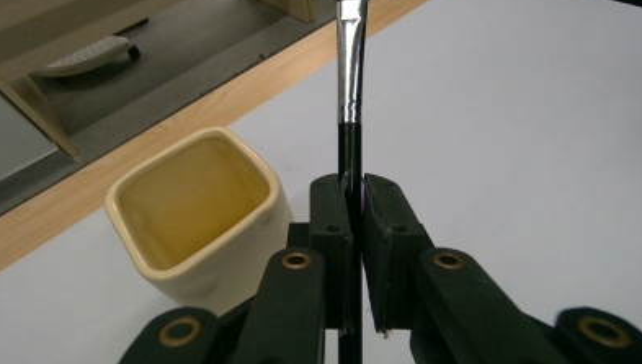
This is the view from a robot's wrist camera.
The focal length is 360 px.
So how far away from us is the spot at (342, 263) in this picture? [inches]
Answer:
Approx. 3.1 in.
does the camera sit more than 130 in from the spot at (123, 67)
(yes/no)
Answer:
No.
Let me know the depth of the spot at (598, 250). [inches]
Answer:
Approx. 9.9 in.
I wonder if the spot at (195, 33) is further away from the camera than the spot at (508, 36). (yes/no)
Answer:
Yes.
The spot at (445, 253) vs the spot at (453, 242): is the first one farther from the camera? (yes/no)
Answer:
No.
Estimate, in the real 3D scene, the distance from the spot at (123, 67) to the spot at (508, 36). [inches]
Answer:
Approx. 69.4 in.
